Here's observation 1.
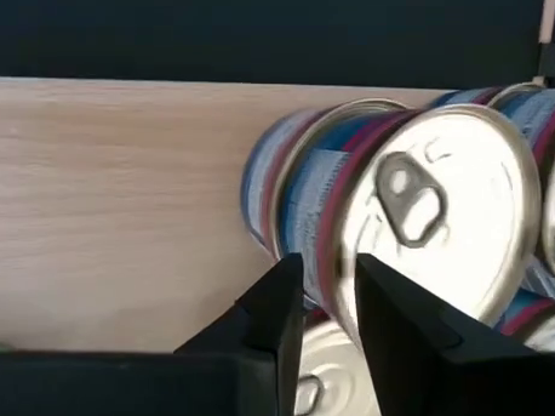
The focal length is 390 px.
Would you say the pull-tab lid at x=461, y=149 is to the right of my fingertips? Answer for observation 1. Yes.
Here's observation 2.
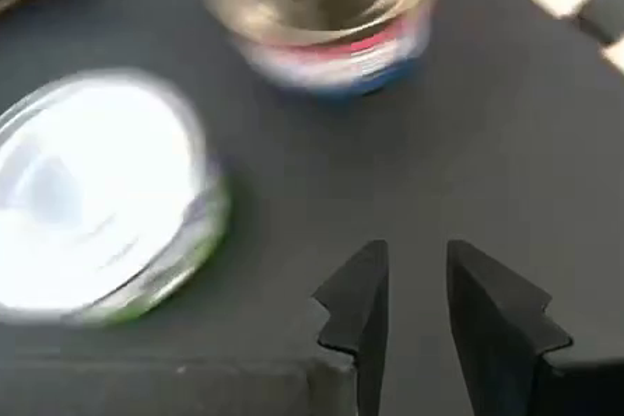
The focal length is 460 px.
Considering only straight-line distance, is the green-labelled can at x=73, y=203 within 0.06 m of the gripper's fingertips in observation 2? No.
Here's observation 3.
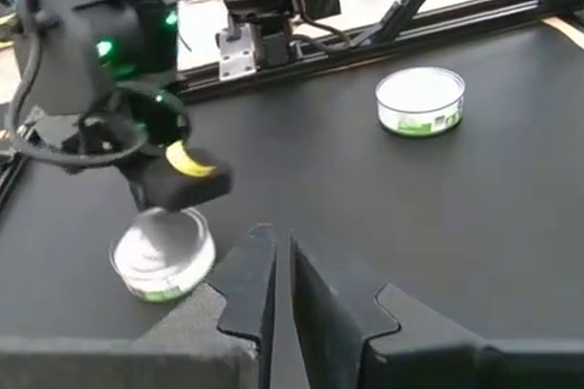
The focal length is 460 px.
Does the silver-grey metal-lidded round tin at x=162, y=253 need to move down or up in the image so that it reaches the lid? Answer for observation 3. Up.
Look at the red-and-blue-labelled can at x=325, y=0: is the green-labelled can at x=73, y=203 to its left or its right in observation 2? Left.
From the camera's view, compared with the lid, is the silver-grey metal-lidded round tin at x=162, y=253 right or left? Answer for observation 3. Left.
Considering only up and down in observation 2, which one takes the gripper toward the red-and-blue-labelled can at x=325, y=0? Up.
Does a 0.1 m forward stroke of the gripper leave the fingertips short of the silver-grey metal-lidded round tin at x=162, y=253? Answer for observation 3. Yes.
